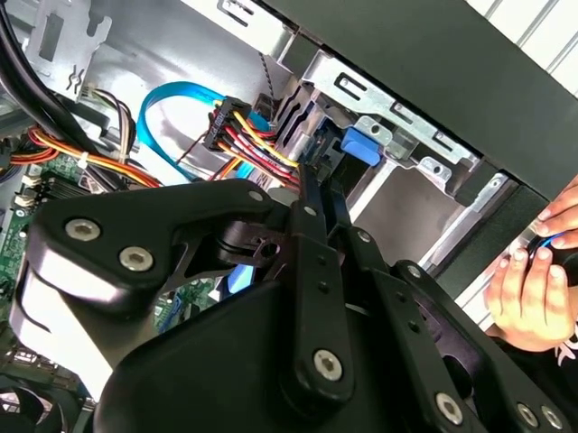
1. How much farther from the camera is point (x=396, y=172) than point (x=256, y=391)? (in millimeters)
206 mm
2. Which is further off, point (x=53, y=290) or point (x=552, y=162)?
Point (x=552, y=162)
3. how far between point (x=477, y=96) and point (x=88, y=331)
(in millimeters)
140 mm
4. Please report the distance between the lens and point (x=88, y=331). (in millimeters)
65 mm
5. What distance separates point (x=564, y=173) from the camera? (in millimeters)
148 mm
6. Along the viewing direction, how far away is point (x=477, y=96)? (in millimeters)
130 mm
